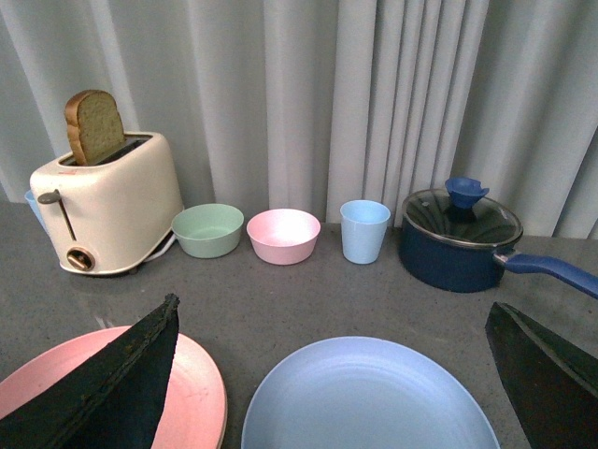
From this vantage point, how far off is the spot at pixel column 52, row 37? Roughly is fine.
Roughly 23 inches.
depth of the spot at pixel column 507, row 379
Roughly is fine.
Roughly 4 inches.
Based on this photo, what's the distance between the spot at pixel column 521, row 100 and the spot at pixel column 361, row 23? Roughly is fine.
Around 10 inches, point to point.
